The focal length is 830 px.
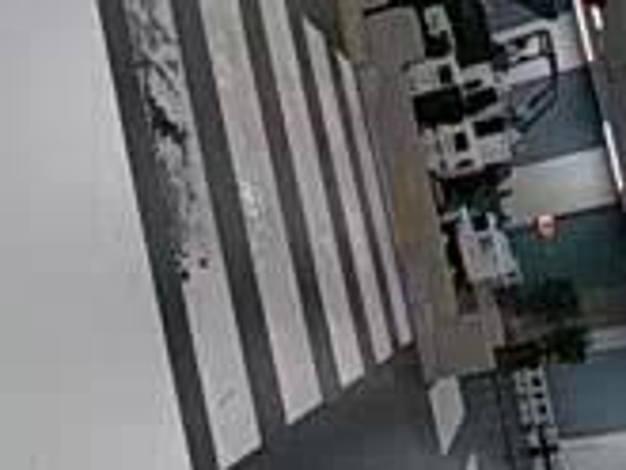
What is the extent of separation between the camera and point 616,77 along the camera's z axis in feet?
40.13

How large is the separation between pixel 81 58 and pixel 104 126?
60 millimetres

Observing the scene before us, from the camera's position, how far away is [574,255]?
15328 mm

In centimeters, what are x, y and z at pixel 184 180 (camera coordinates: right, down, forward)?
(-44.7, -18.7, 280.6)

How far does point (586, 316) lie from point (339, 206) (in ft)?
37.15

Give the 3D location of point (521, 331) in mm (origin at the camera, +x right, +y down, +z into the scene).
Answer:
(3765, 1788, 15404)

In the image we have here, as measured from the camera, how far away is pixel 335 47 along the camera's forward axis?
6.09 meters

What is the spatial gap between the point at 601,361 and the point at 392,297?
10.51 m

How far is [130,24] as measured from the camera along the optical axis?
2.67 meters

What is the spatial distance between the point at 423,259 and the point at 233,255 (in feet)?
14.26

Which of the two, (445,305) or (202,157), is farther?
(445,305)

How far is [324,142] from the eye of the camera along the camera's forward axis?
5.01 meters

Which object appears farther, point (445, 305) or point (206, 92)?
point (445, 305)

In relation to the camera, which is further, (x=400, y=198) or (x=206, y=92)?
(x=400, y=198)

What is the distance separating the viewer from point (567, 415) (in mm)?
15449

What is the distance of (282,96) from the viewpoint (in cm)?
431.9

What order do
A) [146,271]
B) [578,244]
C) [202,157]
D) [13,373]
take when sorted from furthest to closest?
[578,244] > [202,157] > [146,271] > [13,373]

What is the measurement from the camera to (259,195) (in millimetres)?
3584

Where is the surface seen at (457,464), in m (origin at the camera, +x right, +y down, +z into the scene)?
(1.229, 1.997, 7.200)

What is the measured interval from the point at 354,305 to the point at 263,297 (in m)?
1.55

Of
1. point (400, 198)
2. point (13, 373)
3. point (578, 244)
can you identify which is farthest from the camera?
point (578, 244)

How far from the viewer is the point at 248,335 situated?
3.07 m

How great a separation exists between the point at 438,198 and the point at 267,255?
6.71 meters
